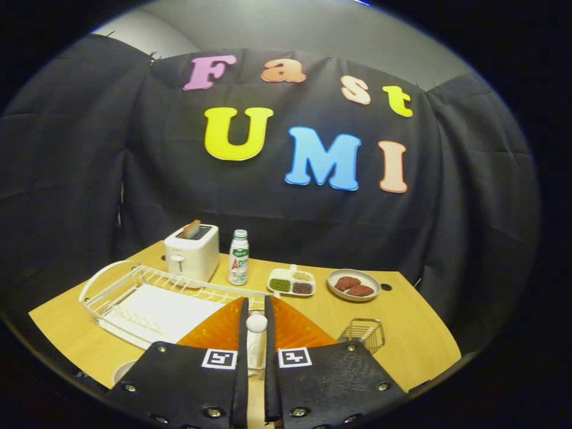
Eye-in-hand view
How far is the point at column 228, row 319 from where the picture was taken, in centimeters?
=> 9.9 centimeters
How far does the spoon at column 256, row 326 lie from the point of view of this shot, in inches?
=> 3.8 inches
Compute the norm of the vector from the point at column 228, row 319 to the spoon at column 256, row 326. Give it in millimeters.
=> 18 millimeters
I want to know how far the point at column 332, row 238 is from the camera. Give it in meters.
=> 0.886 meters
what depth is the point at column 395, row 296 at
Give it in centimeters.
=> 55.0 centimeters
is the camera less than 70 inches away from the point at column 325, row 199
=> yes
